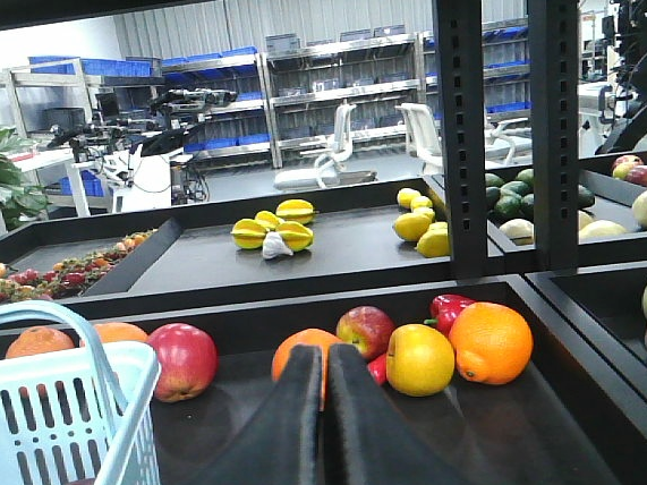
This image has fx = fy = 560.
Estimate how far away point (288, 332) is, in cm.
82.4
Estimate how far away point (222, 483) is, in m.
0.068
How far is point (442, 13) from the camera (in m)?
0.728
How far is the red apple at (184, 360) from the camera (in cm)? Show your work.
True size ~ 9.3 cm
Edges: (179, 323), (189, 397)
Apparent size = sqrt((189 - 179)**2 + (397 - 323)**2) = 75 px
Distance = focal length * true size / apparent size = 560 * 9.3 / 75 = 69.4 cm
